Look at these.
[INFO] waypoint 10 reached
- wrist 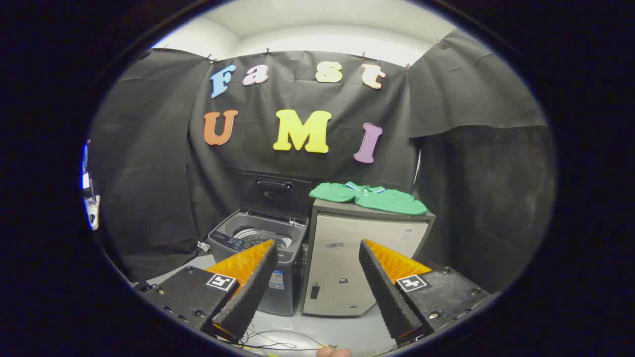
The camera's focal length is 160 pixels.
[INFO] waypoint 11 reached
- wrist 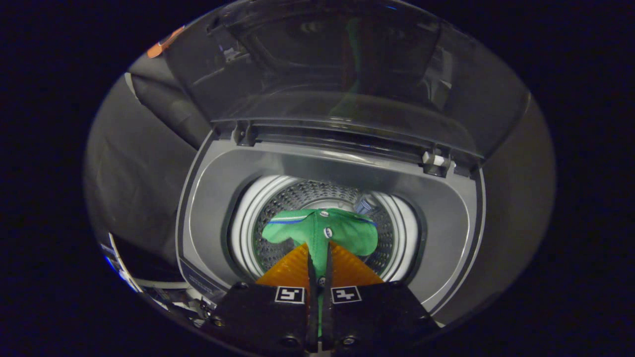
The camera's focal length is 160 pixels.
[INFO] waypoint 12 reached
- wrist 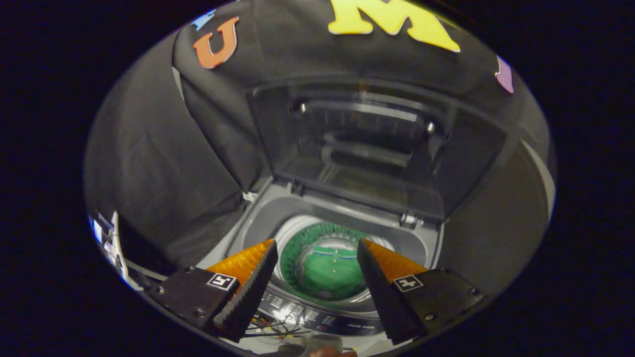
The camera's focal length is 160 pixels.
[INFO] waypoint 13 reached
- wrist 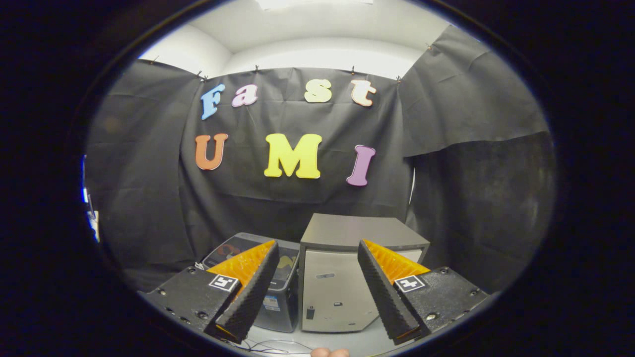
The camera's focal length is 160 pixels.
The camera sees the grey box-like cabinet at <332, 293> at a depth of 0.49 m.
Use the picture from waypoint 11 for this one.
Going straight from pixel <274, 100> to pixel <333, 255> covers 0.18 m.
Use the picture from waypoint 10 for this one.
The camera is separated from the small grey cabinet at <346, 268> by 0.50 m.
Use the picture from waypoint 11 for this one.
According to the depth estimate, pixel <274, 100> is 0.15 m from the camera.
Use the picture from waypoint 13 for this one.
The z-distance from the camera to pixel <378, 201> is 1.08 m.
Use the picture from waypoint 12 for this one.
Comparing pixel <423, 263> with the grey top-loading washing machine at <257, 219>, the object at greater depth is the grey top-loading washing machine at <257, 219>.
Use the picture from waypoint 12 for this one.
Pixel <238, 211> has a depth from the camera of 0.99 m.
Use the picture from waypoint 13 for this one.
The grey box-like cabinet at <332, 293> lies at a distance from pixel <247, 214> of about 0.88 m.
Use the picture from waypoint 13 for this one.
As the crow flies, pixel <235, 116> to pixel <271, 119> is 0.33 m.
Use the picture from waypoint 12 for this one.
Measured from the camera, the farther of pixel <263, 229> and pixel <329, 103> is pixel <263, 229>.
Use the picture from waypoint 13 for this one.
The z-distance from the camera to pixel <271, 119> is 1.02 m.
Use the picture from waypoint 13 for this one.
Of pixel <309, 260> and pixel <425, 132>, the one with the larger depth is pixel <425, 132>.
